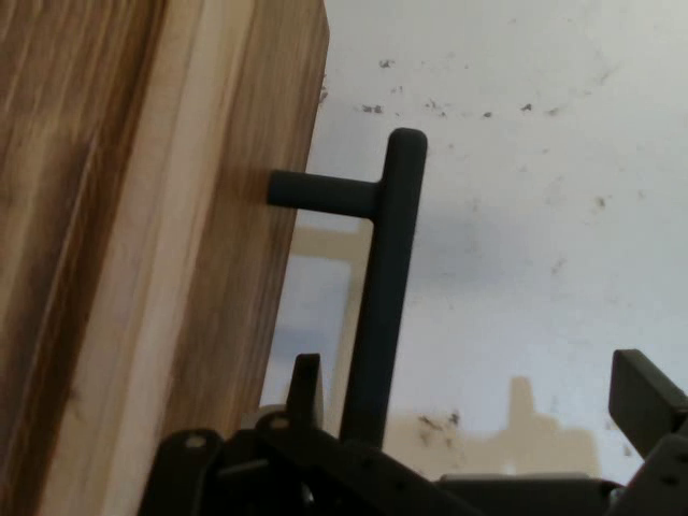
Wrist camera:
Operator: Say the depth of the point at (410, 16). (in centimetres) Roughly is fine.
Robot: 33 cm
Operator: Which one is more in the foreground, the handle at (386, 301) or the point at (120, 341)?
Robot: the point at (120, 341)
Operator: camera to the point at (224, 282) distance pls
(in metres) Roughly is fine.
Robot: 0.21 m
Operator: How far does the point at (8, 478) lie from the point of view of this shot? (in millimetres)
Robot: 161 mm
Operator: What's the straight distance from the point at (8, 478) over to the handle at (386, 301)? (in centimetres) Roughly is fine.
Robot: 12 cm
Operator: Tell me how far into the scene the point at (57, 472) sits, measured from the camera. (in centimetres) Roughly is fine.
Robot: 17 cm
